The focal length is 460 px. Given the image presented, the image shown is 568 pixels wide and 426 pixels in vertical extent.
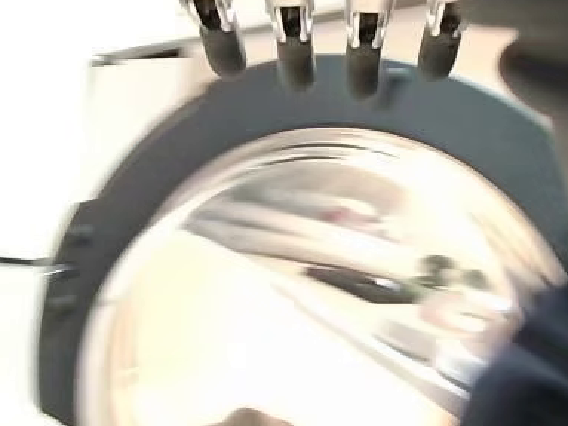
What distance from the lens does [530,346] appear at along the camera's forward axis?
144 millimetres

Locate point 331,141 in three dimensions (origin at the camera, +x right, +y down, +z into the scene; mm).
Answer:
(34, -51, 325)

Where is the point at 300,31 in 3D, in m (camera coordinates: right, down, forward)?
(0.006, -0.064, 0.162)

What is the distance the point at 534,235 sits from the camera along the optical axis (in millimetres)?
279

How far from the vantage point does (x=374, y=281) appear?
297mm

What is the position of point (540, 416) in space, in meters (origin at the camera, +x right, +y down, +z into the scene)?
(0.079, 0.062, 0.141)

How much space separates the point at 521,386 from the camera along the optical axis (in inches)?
5.70

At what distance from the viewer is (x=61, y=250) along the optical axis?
0.36m

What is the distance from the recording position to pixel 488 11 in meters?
0.06

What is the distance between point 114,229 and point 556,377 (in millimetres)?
303

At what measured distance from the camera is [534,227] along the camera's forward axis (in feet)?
0.92

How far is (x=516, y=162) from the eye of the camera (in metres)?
0.28

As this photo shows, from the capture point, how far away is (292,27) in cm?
15.9

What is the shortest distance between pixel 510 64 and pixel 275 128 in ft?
0.90
